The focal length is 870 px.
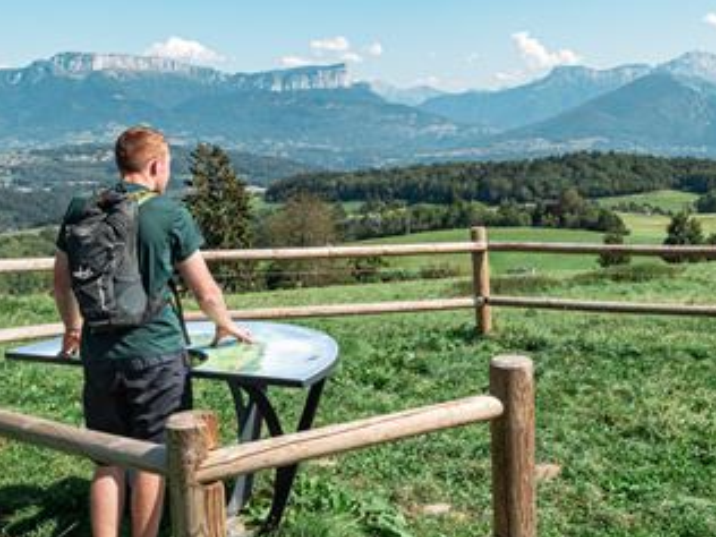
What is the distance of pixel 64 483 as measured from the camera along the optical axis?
5096 millimetres

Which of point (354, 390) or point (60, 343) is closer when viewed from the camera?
point (60, 343)

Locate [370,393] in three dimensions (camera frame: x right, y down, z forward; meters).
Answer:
(0.11, 1.00, 7.03)

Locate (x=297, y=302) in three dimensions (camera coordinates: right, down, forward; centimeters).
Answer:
(-123, 73, 1904)

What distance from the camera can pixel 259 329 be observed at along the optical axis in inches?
193

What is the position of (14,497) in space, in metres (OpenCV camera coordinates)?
(-1.80, 1.22, 4.97)

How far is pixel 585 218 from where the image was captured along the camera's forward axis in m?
63.4

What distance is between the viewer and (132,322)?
143 inches

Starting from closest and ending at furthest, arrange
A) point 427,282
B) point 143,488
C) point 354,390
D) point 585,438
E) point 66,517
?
1. point 143,488
2. point 66,517
3. point 585,438
4. point 354,390
5. point 427,282

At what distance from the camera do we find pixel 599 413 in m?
6.16

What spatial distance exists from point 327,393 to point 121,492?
323 centimetres

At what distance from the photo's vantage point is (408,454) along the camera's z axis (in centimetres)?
558

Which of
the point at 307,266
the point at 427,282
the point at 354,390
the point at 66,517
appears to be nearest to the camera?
the point at 66,517

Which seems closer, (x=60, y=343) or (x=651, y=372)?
(x=60, y=343)

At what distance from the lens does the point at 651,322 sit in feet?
36.2

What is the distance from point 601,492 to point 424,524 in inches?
42.3

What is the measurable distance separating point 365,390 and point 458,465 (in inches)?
71.0

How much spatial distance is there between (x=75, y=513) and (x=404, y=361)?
144 inches

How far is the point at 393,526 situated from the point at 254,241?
52942 mm

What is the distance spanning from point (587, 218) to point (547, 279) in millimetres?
42818

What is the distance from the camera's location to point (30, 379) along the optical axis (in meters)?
7.62

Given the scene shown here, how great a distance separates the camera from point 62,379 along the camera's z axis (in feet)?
25.0
